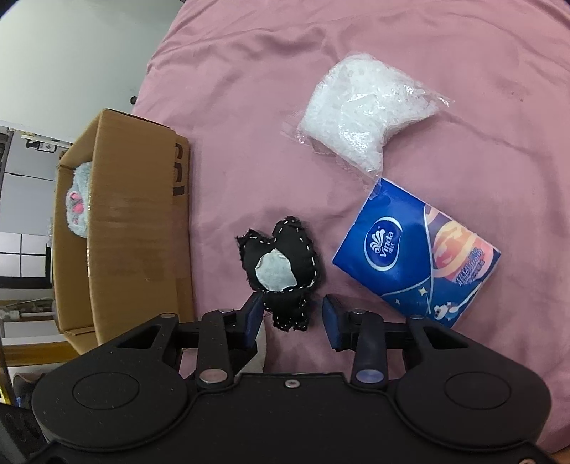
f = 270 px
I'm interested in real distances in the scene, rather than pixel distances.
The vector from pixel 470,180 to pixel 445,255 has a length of 2 in.
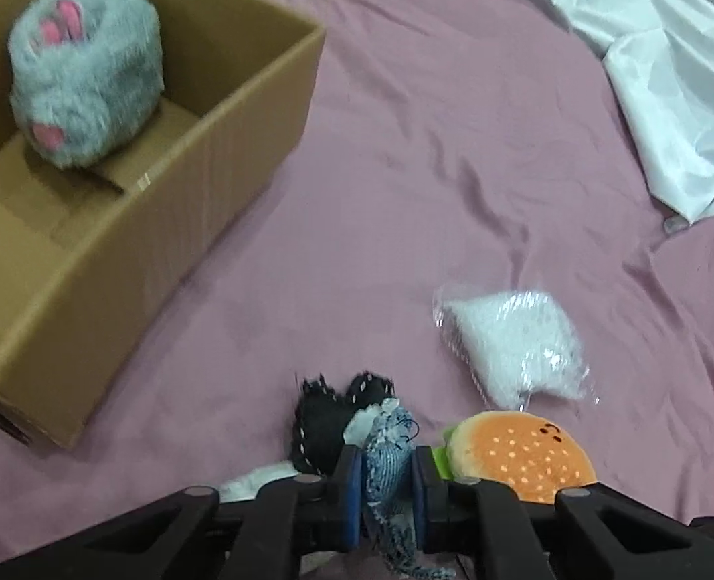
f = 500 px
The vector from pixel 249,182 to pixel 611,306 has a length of 9 in.
